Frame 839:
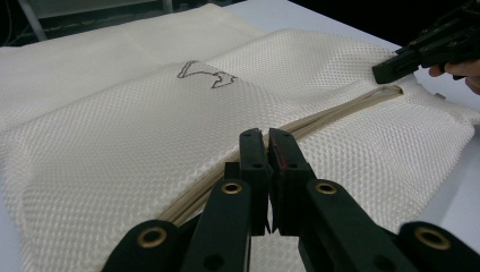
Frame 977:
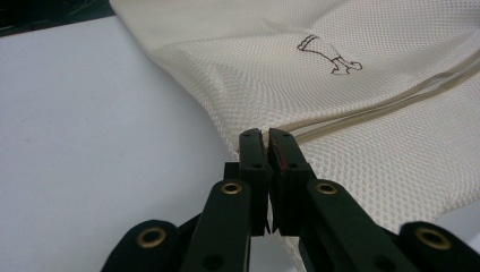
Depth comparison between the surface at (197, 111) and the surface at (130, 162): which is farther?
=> surface at (197, 111)
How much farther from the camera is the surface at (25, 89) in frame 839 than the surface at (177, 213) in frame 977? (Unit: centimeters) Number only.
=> 9.1
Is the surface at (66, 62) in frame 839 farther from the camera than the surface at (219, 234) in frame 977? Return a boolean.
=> True
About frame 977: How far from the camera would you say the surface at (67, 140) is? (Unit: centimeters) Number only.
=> 20.9
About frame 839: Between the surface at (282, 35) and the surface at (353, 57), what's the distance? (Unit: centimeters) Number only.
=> 9.7
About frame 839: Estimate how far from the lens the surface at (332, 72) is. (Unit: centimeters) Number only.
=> 27.4
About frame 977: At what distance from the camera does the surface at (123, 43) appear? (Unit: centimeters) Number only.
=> 29.8
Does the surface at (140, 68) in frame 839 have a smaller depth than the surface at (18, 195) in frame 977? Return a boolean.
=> False
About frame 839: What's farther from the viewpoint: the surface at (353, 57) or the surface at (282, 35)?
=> surface at (282, 35)
